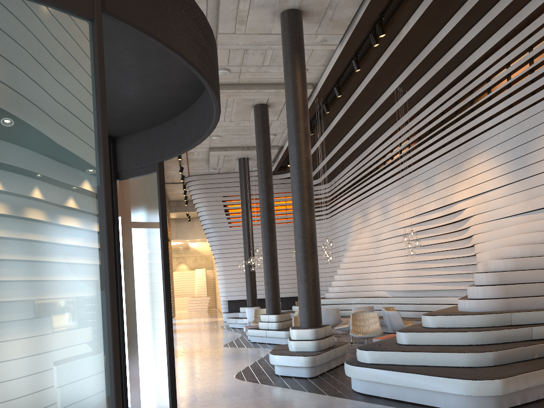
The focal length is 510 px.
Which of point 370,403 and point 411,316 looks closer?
point 370,403

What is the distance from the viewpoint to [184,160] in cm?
1902

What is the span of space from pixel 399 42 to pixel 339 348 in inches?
225

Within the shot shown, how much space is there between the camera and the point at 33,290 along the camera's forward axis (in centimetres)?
151

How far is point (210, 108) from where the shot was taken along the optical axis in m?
3.22

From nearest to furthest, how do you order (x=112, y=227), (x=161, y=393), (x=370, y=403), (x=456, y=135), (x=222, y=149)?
(x=112, y=227) → (x=161, y=393) → (x=370, y=403) → (x=456, y=135) → (x=222, y=149)

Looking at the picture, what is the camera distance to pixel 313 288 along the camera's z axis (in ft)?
27.2

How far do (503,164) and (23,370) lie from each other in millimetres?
8757

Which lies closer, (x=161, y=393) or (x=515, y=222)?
(x=161, y=393)

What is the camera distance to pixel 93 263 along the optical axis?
5.48ft

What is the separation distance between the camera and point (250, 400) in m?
6.29

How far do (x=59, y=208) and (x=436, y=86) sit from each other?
10.7m

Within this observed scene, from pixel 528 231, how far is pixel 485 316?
2.01 metres

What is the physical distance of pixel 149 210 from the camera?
408cm

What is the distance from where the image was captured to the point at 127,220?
4183 millimetres

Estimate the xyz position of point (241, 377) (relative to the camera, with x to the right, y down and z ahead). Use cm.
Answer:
(-49, 278, 797)

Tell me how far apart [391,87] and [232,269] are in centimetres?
1156

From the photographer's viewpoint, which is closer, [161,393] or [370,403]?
[161,393]

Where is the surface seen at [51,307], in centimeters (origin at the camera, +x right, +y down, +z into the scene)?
(-68, 31, 154)

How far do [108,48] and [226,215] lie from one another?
18739mm

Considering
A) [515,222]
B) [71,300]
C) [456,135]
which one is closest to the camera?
[71,300]

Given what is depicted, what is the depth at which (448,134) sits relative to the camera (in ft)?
35.7

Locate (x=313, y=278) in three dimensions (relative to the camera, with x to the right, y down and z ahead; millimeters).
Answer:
(671, 1216, 8307)
